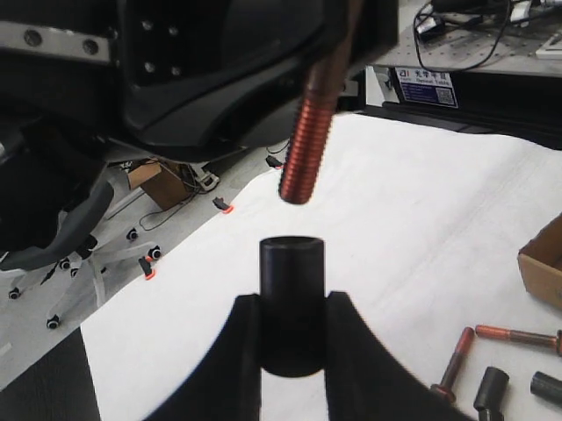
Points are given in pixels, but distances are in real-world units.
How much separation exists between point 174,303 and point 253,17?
22.66 inches

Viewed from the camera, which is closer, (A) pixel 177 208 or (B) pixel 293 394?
(B) pixel 293 394

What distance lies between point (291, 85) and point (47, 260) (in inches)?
82.15

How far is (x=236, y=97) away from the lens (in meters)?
0.11

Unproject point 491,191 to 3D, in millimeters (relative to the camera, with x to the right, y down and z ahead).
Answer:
(220, 0, 469)

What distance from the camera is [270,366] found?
106 mm

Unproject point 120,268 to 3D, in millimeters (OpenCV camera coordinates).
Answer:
(-882, 409, 2316)

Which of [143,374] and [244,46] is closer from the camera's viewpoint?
[244,46]

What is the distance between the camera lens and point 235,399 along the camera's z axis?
0.235 feet

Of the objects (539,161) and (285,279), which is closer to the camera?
(285,279)

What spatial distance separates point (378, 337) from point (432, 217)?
5.94 inches

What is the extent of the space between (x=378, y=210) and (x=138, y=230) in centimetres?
230.5

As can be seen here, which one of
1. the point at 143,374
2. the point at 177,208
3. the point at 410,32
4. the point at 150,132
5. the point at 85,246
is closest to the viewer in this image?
the point at 150,132

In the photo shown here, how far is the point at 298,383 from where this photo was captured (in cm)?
41.6

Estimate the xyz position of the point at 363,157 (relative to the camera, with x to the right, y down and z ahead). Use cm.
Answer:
(11.6, -5.2, 65.5)

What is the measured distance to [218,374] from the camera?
80mm

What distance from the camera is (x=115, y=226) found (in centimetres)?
280.3

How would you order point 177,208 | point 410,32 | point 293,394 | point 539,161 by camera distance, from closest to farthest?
point 293,394
point 539,161
point 410,32
point 177,208

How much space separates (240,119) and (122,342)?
57.6cm

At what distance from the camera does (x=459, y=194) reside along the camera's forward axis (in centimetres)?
49.1

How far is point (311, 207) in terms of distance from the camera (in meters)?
0.62

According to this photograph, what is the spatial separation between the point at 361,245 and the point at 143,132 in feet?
1.37

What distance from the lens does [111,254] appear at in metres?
2.31
